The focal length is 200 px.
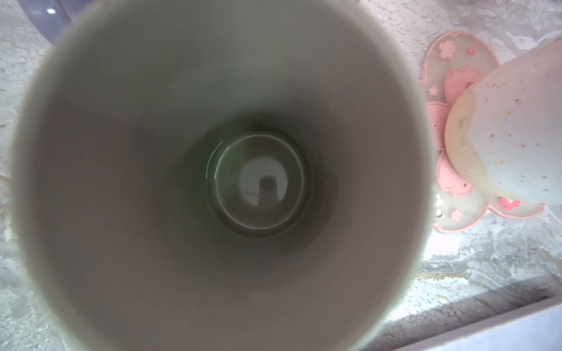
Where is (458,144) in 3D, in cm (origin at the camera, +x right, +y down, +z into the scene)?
(12.9, -1.9, 14.1)

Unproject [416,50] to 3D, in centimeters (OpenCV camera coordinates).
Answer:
(11.6, -9.6, 16.6)

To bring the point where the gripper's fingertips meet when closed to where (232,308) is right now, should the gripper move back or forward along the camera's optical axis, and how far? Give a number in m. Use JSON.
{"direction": "back", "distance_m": 0.032}

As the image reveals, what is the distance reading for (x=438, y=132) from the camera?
6.33 inches

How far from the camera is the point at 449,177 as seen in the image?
0.16 meters

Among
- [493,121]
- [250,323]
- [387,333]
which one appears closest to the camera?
[250,323]

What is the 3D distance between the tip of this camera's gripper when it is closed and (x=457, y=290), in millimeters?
159

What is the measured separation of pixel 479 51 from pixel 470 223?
0.14 meters

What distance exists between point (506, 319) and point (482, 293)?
0.064ft

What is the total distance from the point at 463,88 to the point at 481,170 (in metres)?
0.08

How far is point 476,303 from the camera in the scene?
155 millimetres

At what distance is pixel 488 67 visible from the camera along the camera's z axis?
0.17m

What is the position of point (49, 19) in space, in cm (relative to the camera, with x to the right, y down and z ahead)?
(-9.8, -6.1, 8.4)

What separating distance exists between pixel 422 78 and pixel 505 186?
0.09 metres

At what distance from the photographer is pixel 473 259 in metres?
0.16

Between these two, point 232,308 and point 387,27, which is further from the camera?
point 387,27

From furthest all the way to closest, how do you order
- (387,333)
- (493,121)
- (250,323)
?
(387,333) → (493,121) → (250,323)

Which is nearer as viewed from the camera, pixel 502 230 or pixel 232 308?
pixel 232 308

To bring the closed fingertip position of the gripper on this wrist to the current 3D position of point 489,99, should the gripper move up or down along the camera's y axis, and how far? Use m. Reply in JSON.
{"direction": "up", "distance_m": 0.092}

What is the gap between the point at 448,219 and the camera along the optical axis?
0.518 ft

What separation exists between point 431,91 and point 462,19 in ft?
0.22

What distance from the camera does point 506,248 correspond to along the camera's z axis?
0.521 feet

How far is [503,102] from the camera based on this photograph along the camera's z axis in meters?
0.11

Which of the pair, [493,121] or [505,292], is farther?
[505,292]

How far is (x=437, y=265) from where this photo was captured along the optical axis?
156 millimetres

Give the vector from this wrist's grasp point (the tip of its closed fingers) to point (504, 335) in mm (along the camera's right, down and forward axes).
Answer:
(174, 66, 57)

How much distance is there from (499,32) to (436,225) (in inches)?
6.52
